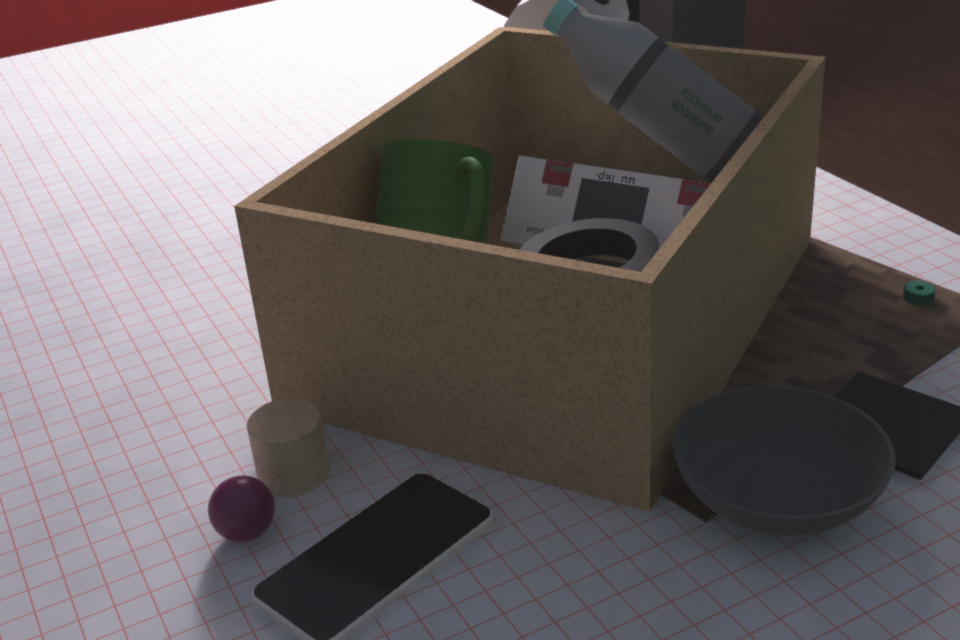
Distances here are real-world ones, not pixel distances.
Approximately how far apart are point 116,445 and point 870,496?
20.73 inches

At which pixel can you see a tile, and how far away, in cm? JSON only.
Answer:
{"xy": [906, 420], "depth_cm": 83.0}

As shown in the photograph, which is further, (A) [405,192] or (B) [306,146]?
(B) [306,146]

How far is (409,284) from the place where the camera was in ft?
2.542

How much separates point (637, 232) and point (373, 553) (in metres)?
0.330

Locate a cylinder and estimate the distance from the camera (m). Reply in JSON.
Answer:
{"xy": [289, 446], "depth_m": 0.794}

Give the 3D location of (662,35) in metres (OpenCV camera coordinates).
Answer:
(0.410, -0.639, 2.695)

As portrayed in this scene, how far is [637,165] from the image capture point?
1.104 metres

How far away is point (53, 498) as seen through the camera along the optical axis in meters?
0.833

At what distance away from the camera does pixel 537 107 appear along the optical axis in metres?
1.123

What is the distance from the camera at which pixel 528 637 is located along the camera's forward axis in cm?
69.2

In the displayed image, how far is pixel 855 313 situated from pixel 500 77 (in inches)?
15.23

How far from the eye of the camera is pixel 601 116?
1.096 metres

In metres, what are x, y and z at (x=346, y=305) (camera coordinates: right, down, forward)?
(-0.090, -0.010, 0.811)

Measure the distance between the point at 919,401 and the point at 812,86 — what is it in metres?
0.273

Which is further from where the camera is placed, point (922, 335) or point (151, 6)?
point (151, 6)

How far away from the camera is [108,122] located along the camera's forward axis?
57.13 inches

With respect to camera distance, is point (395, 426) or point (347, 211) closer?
point (395, 426)

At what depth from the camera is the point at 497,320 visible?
0.755 m
